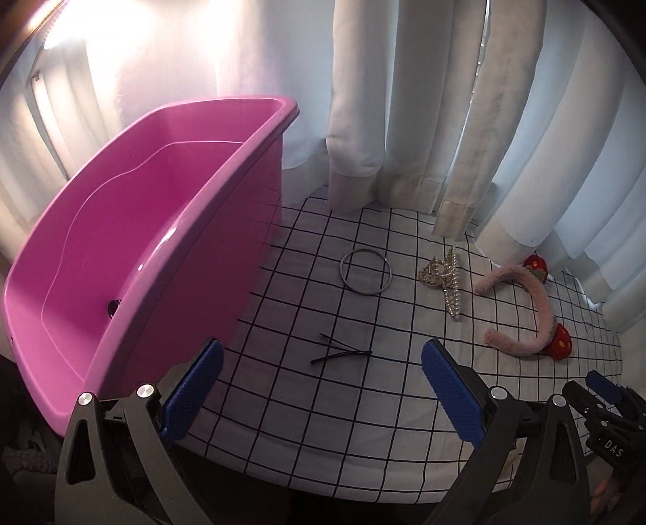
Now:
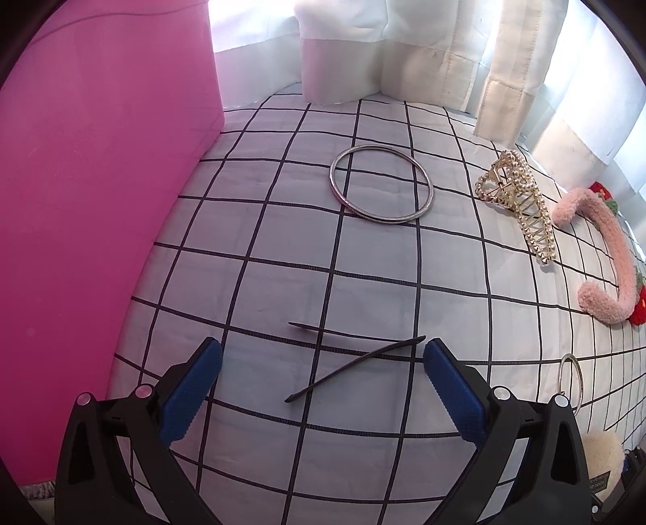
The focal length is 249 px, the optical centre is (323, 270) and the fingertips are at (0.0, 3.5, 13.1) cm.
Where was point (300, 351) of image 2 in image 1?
[320, 347]
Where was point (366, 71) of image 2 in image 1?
[368, 189]
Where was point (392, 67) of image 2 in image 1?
[385, 187]
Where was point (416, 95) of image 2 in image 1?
[399, 204]
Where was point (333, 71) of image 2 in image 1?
[348, 194]
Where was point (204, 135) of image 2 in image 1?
[269, 227]
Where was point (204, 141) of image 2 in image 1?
[270, 232]
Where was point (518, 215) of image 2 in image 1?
[444, 289]
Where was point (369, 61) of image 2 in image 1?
[371, 183]
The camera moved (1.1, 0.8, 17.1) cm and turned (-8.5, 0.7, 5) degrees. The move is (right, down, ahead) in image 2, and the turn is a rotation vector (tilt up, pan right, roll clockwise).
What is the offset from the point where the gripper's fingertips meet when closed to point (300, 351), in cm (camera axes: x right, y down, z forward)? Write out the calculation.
In image 1: (320, 347)
Lens distortion: small
Without the rotation = (320, 347) rotated by (8.5, -0.7, -5) degrees = (322, 308)
Shift in y = 308 - 351 = -43 px
Pixels from centre = 308 - 270 = 38 px
Depth = (focal length · move down - pixels from centre · move ahead) / shift = (249 · 0.8 - 38 · 17.1) / (-43) = (199.2 - 649.8) / (-43) = -450.6 / (-43) = 10.5 cm
Right of the camera ≈ -1.0 cm
Down from the camera ≈ 3.6 cm
From the fingertips = (right, down, depth) - fingertips = (-1.0, 3.6, 10.5) - (0.0, 3.5, 13.1) = (-1.0, 0.1, -2.6) cm
Between the fingers? yes
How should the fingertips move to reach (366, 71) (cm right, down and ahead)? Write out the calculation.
In image 1: (368, 189)
Lens distortion: too large to triangulate
Depth ≈ 18.0 cm
Right of the camera ≈ 4.2 cm
Down from the camera ≈ -19.1 cm
From the fingertips = (right, down, depth) - fingertips = (4.2, -19.1, 18.0) - (0.0, 3.5, 13.1) = (4.2, -22.6, 4.9) cm
Between the fingers? no
